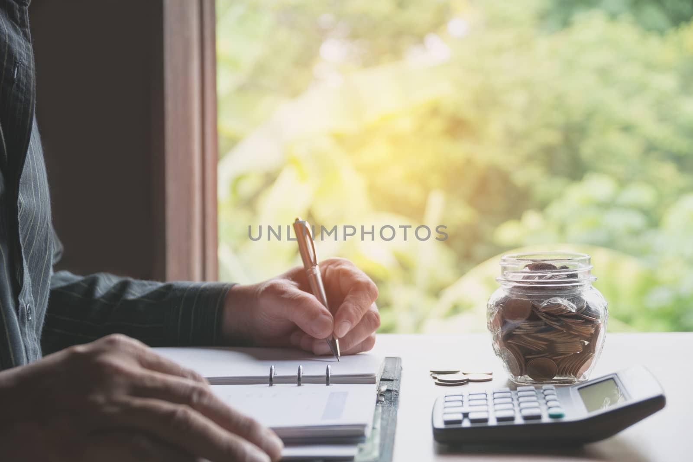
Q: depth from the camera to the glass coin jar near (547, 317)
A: 76.6 cm.
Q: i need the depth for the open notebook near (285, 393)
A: 75.3 cm.
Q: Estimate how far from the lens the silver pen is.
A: 94.4 cm.
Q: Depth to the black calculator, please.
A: 68.2 cm.
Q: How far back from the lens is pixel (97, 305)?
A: 100.1 cm.
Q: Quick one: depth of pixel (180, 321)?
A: 97.5 cm.
